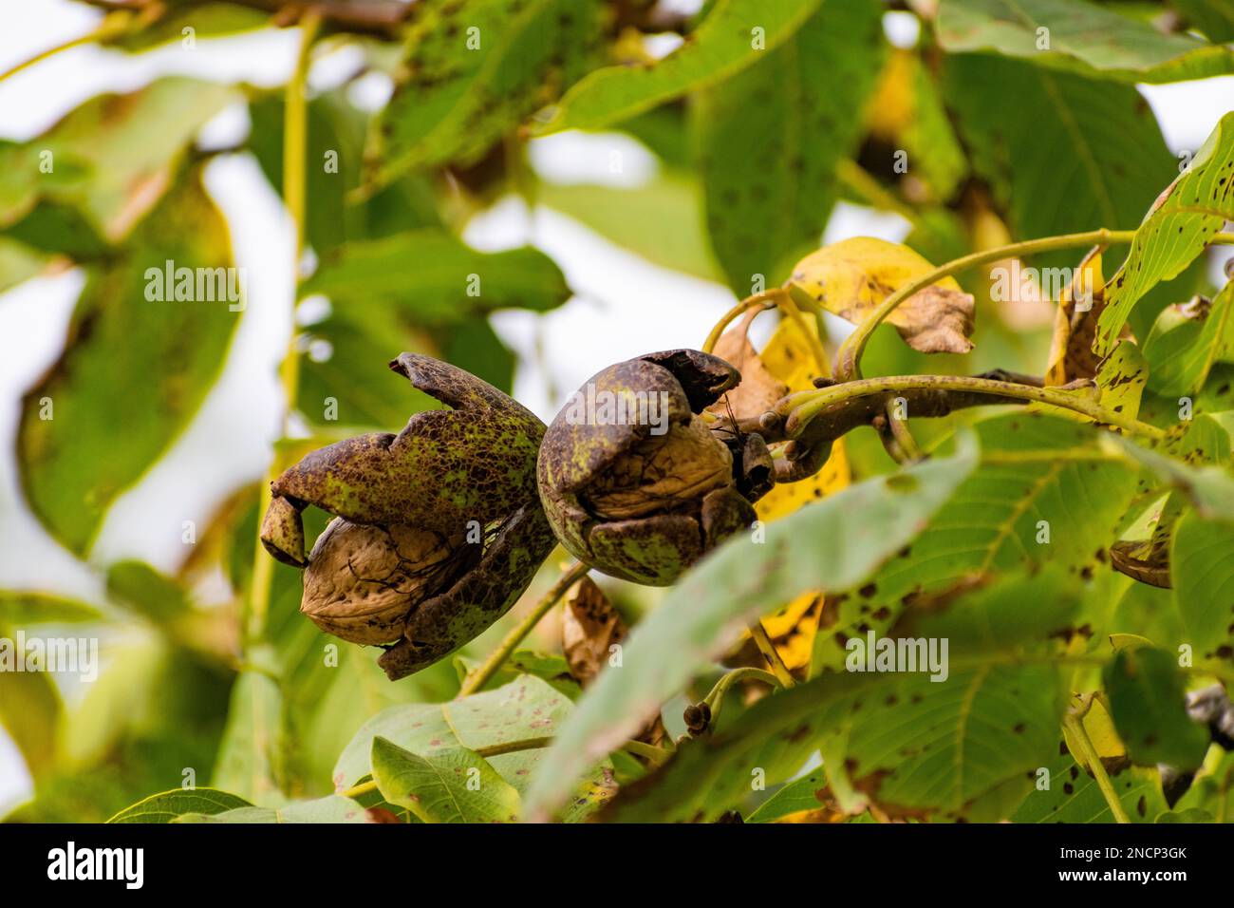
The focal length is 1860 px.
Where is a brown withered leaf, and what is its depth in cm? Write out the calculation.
Location: (876, 280)
Edge pixels: (805, 258), (970, 328)
Size in pixels = √((970 - 805)² + (328 - 258)²) = 179 px
Physical size ≈ 3.5 cm
Depth = focal length · physical size / size in pixels = 1860 · 3.5 / 179 = 36.4 cm
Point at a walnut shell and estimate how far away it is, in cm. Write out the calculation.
Location: (377, 577)
Edge pixels: (300, 604), (476, 545)
Size in pixels = √((476 - 300)² + (604 - 545)²) = 186 px
Physical size ≈ 3.1 cm
Depth = focal length · physical size / size in pixels = 1860 · 3.1 / 186 = 31.0 cm
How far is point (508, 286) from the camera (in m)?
0.49
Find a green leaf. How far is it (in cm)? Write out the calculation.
Location: (899, 719)
Edge pixels: (603, 816), (1061, 668)
Size in pixels = √((1061 - 603)² + (816 - 668)²) = 481 px
Physical size ≈ 7.6 cm
Depth = focal length · physical size / size in pixels = 1860 · 7.6 / 481 = 29.4 cm
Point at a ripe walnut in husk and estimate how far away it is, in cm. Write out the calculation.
Location: (420, 521)
Edge pixels: (333, 633), (511, 401)
Size in pixels = √((511 - 333)² + (633 - 401)²) = 292 px
Physical size ≈ 4.9 cm
Depth = focal length · physical size / size in pixels = 1860 · 4.9 / 292 = 31.2 cm
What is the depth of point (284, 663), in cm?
45.1
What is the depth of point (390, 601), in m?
0.31
